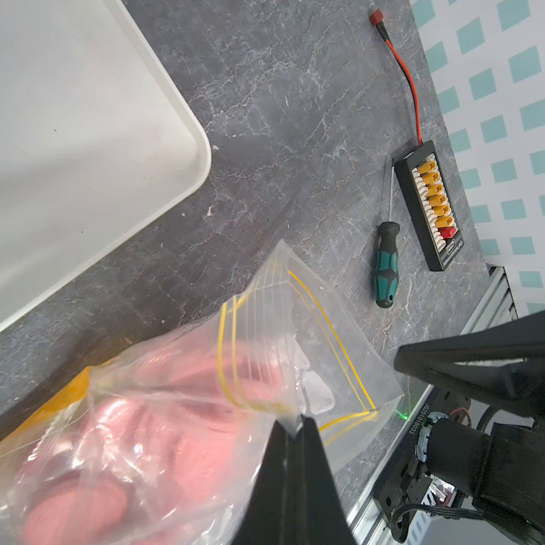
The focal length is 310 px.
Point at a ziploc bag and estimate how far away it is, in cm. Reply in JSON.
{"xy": [131, 462], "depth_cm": 17.3}
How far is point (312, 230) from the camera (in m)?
0.29
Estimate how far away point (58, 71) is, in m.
0.18
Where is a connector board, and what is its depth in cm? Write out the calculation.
Position in the image: (419, 175)
Edges: (412, 151), (450, 262)
Span in the image = √((450 - 412)² + (262 - 151)²) = 117 px
Physical span ≈ 14.2 cm
Depth = focal length × physical span / span in the image = 310 × 14.2 / 117 = 37.6 cm
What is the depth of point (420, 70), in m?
0.41
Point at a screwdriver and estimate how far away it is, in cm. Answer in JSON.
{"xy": [385, 275], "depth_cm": 31.8}
